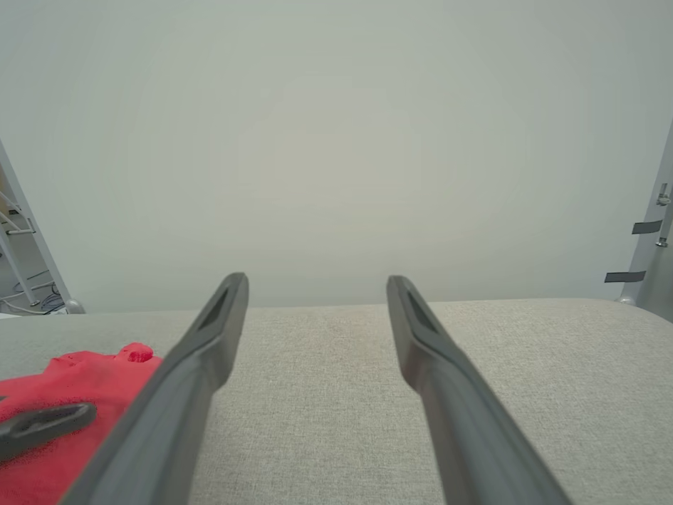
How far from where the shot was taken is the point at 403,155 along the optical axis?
59.0cm

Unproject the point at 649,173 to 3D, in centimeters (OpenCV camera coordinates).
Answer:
(49.6, -12.6, 57.9)

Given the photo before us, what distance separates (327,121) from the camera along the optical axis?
57.3 cm

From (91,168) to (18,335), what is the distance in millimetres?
340

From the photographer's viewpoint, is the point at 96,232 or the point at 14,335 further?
the point at 96,232

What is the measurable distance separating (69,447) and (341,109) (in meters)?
0.542

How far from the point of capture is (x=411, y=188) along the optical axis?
0.614 metres

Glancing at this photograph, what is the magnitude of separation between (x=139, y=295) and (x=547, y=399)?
2.565 feet

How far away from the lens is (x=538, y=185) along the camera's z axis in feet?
1.964

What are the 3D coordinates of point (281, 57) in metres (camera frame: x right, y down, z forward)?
(-0.086, -0.305, 0.536)

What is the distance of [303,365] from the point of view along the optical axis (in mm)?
368

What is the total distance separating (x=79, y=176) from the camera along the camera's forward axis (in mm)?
651

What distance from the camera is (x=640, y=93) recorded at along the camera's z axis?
53.1 centimetres

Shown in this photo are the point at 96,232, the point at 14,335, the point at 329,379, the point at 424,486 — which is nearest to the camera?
the point at 424,486

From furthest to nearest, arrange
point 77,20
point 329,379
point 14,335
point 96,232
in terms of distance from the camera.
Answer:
point 96,232 → point 77,20 → point 14,335 → point 329,379

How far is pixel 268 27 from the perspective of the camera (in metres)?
0.519

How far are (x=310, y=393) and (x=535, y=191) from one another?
50.5cm

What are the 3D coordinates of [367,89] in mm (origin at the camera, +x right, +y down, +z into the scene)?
(48, -255, 549)

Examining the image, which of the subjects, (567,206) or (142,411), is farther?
(567,206)

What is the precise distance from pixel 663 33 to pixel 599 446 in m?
0.562

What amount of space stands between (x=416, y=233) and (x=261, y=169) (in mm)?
304

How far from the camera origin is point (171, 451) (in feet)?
0.193

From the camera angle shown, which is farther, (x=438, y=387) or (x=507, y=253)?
(x=507, y=253)
